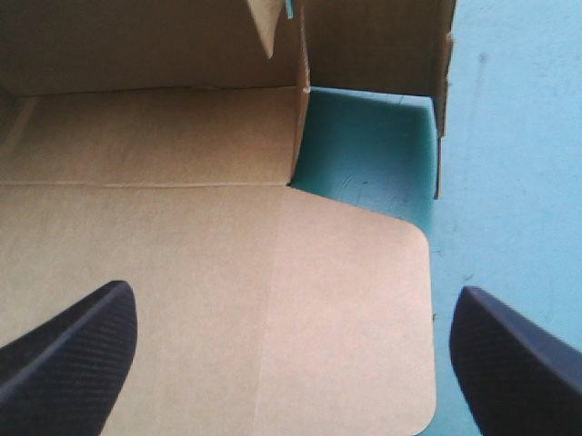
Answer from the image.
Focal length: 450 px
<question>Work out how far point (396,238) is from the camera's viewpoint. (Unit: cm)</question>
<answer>29 centimetres.</answer>
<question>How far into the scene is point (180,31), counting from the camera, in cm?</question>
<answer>32 centimetres.</answer>
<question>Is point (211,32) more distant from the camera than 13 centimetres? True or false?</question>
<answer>True.</answer>
